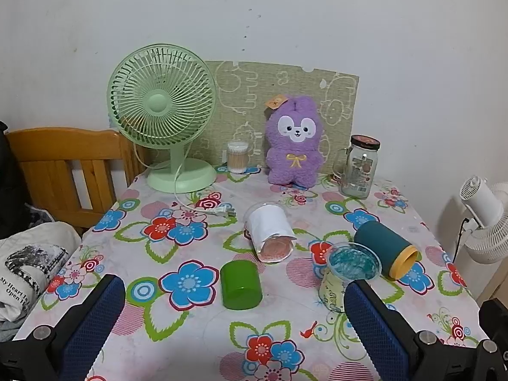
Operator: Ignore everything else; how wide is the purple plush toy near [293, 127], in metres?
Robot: 0.123 metres.
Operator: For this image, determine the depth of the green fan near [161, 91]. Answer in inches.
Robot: 17.4 inches.
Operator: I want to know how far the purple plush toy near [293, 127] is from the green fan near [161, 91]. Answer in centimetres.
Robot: 31.3 centimetres.
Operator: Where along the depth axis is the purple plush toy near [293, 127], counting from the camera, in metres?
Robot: 0.594 metres.
